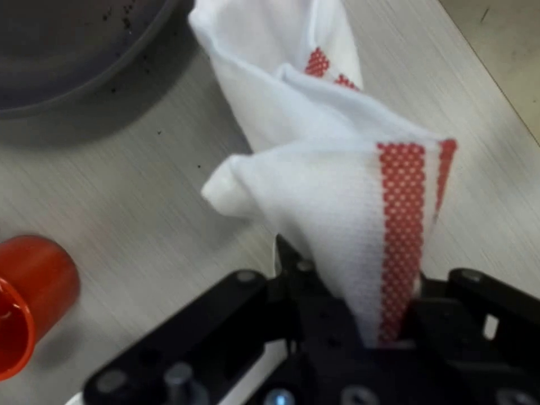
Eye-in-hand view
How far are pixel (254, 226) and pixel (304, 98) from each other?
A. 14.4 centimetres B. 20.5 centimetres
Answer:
B
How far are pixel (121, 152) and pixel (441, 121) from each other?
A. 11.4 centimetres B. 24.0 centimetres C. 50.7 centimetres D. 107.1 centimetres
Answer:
B
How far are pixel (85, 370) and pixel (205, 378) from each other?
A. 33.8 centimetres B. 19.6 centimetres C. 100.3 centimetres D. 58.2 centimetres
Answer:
A
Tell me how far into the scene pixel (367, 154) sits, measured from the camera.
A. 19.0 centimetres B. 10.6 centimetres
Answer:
B
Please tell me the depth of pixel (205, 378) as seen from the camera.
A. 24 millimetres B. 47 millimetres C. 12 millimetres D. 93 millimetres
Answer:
D
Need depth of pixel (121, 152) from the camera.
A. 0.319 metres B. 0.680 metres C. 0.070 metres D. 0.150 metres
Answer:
A
